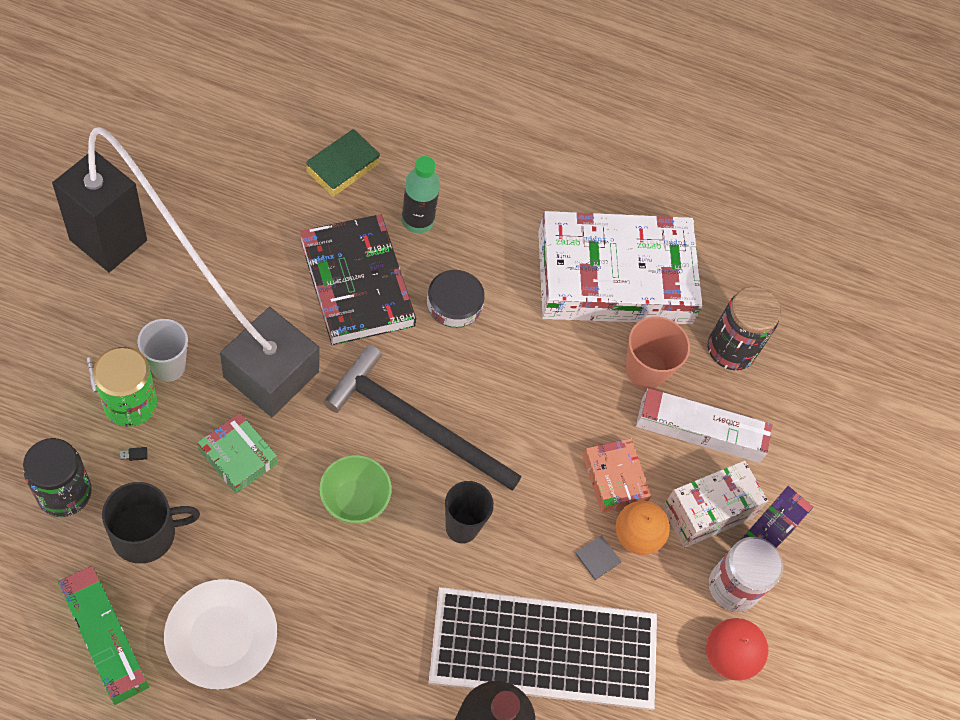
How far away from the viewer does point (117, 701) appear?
1689 millimetres

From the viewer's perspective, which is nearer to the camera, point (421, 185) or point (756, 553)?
point (756, 553)

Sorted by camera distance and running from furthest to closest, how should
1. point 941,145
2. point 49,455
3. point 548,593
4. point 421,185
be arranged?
point 941,145, point 421,185, point 548,593, point 49,455

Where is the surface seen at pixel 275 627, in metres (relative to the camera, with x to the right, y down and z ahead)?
(-0.269, 0.352, 1.750)

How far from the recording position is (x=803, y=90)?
228.2cm

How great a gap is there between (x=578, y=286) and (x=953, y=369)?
1.989 ft

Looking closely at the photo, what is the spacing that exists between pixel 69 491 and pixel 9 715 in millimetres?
288

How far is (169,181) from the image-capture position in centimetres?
205.6

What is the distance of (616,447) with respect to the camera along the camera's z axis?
191.0 cm

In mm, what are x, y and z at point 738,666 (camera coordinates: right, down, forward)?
(339, 402, 1749)

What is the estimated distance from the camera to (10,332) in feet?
6.275

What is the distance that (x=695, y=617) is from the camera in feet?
6.033

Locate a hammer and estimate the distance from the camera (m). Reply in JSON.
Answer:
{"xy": [413, 417], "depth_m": 1.899}

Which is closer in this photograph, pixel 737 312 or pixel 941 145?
pixel 737 312

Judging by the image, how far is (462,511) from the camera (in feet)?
6.099

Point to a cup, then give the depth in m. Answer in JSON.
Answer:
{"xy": [164, 348], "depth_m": 1.912}

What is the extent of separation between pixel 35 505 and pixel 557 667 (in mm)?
737

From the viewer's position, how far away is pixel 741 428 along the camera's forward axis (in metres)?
1.934

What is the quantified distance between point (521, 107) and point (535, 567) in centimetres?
78.7
